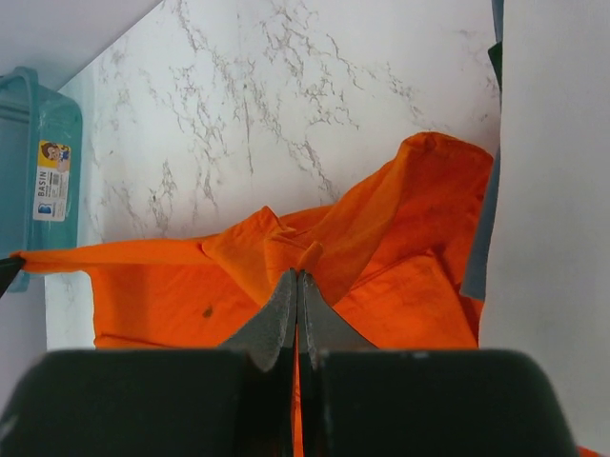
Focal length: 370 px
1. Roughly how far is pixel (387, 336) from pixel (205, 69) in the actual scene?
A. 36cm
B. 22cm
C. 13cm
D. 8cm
A
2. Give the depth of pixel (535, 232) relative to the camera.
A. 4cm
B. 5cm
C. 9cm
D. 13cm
D
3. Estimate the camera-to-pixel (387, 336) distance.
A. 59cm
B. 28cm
B
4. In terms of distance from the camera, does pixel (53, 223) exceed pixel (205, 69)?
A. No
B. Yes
B
